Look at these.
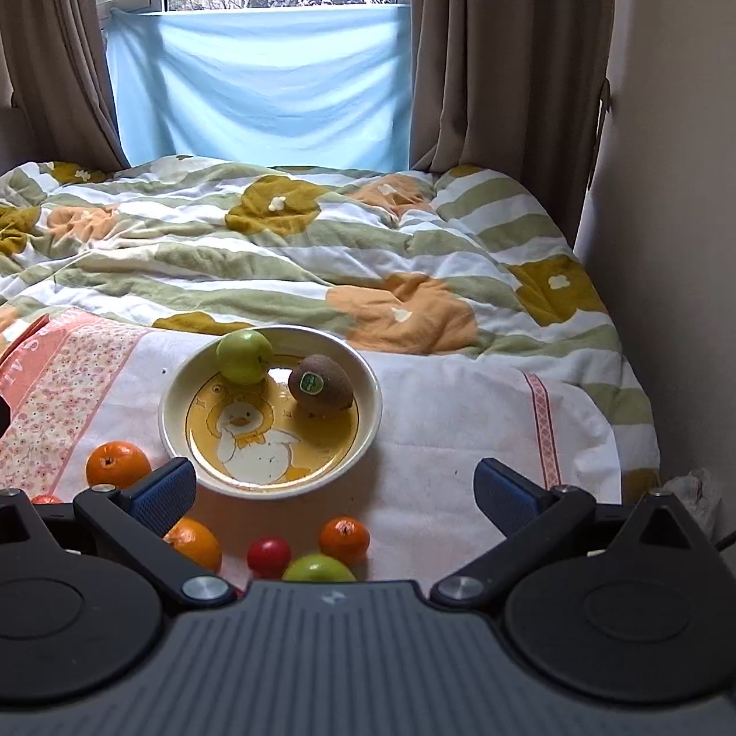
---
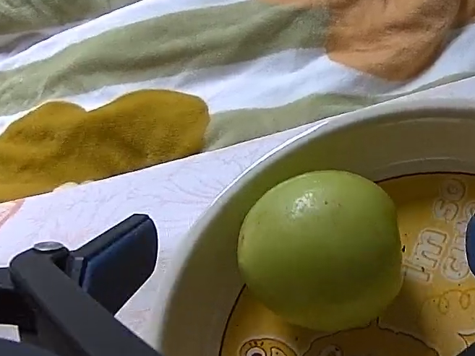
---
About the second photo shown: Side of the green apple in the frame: right.
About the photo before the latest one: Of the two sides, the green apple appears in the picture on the left.
